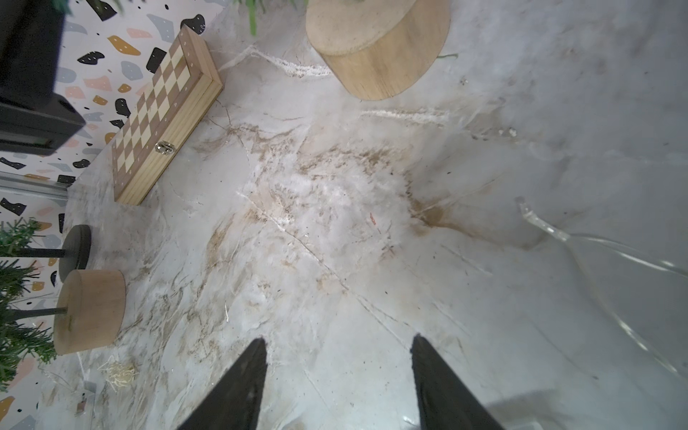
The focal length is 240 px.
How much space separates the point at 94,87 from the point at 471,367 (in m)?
0.70

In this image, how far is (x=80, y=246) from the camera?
1.542ft

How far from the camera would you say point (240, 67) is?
30.5 cm

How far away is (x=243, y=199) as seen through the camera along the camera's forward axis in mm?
260

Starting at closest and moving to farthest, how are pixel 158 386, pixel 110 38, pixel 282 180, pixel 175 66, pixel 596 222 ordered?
pixel 596 222, pixel 282 180, pixel 158 386, pixel 175 66, pixel 110 38

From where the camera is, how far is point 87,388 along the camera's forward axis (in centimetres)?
38.0

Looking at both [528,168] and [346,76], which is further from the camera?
[346,76]

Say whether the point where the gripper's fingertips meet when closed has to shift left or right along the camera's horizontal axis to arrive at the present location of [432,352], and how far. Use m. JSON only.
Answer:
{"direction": "right", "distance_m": 0.031}

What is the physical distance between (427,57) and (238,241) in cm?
22.8

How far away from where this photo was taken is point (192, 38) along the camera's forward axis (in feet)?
1.09

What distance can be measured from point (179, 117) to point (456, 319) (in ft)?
1.23

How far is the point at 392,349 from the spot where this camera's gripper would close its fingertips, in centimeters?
7.7

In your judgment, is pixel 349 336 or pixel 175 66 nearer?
pixel 349 336

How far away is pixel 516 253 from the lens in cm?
13.2

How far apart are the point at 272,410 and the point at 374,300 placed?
0.12 meters

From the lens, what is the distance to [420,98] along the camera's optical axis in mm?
176

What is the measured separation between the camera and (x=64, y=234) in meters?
0.60

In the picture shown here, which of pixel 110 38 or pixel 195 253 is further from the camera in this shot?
pixel 110 38

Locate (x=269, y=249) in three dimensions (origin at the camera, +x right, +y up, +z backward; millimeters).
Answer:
(-66, -32, -228)

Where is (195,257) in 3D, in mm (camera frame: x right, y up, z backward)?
(-171, -49, -287)

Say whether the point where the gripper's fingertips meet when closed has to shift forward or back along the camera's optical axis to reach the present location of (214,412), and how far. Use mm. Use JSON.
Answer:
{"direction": "back", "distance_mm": 34}

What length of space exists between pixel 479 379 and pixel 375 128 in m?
0.17

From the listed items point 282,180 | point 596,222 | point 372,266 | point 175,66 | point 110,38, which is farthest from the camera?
point 110,38

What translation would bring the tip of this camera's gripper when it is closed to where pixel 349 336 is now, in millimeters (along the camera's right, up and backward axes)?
(7, -32, -78)

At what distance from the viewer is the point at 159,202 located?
1.177 feet

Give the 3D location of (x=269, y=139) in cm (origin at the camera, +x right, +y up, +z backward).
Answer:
(-7.3, 7.3, -25.4)
